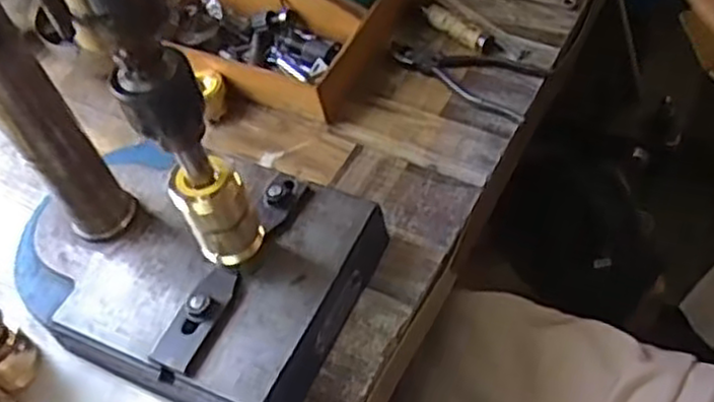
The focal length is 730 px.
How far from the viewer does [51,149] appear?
492mm

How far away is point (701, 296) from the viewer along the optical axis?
1.230 m

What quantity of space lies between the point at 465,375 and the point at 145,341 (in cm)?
29.5

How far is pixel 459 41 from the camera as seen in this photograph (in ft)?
2.242

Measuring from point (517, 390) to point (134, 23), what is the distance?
0.455 metres

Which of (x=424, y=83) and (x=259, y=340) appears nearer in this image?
(x=259, y=340)

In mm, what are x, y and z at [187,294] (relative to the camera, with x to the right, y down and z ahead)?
(-115, 64, 520)

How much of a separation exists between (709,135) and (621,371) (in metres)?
0.794

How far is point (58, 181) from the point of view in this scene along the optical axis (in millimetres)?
511

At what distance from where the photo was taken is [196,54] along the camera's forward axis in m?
0.673

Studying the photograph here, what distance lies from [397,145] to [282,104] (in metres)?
0.116

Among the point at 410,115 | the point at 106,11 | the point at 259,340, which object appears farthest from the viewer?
the point at 410,115

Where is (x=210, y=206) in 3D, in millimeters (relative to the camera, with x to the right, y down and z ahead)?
(-89, 3, 463)

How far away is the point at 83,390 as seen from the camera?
539 mm

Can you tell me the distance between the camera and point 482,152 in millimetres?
622

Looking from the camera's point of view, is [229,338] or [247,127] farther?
[247,127]

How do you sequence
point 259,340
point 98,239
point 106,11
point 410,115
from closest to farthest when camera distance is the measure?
1. point 106,11
2. point 259,340
3. point 98,239
4. point 410,115

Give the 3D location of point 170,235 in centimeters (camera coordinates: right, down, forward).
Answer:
(-13.5, 2.5, 55.7)

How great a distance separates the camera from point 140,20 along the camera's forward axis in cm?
35.7

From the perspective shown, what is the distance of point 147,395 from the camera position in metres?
0.525

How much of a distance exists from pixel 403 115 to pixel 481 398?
0.265 metres

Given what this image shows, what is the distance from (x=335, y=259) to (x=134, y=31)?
223 mm

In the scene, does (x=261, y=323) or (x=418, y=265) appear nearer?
(x=261, y=323)
